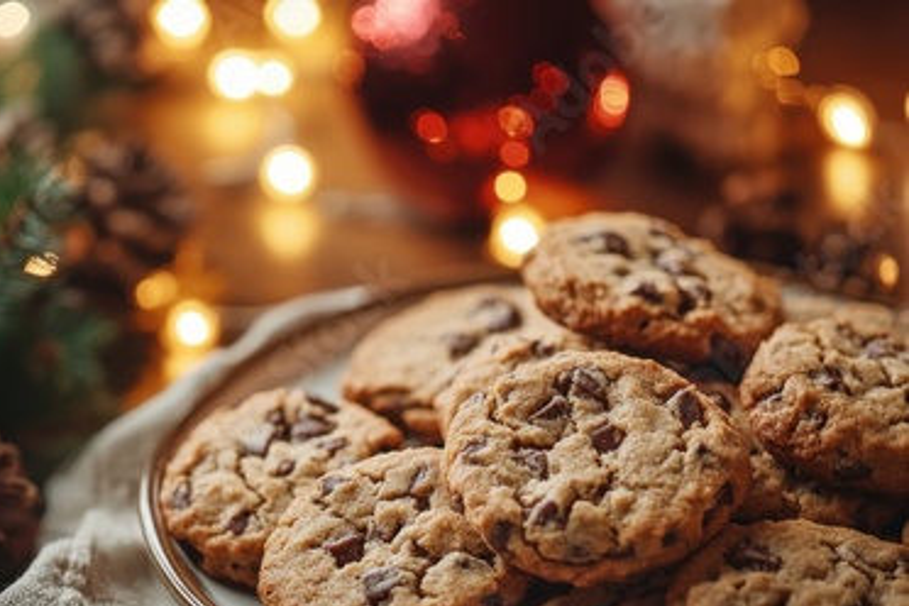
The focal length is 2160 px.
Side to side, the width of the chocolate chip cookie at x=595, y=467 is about 2.9 inches.
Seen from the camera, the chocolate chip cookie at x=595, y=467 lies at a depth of 20.2 inches.
